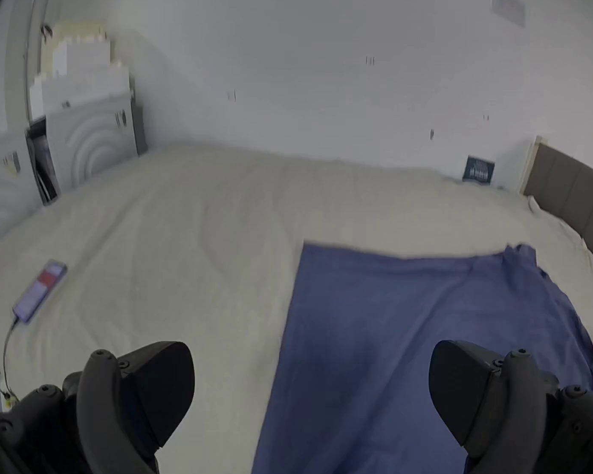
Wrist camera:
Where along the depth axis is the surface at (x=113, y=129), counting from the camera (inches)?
about 36.6 in
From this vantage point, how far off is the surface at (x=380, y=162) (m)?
about 1.077 m
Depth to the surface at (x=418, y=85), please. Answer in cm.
about 84.1 cm
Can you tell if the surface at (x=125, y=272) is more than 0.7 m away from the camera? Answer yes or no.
no
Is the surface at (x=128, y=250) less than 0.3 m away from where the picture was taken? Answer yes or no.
no
